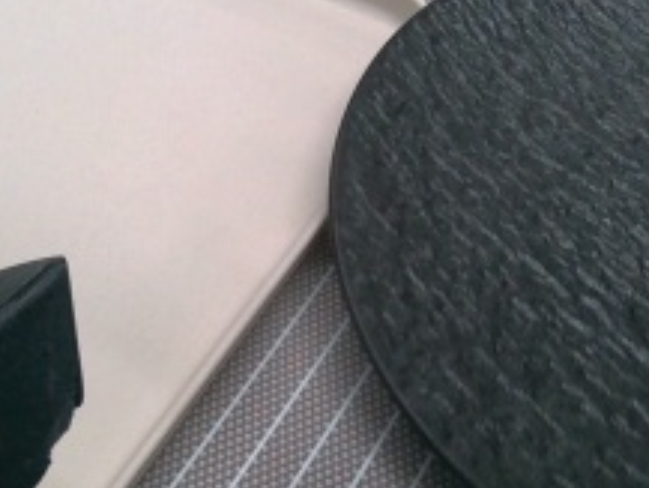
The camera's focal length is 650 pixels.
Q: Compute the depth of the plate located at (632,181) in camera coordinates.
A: Roughly 18.8 centimetres from the viewpoint.
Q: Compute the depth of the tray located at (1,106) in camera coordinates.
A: Roughly 23.2 centimetres from the viewpoint.
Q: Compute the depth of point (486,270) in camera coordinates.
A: Roughly 17.3 centimetres from the viewpoint.
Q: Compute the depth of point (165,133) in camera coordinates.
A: Roughly 22.3 centimetres from the viewpoint.
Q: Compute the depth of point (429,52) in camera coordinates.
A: Roughly 20.4 centimetres from the viewpoint.
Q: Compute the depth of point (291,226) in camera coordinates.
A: Roughly 20.3 centimetres from the viewpoint.
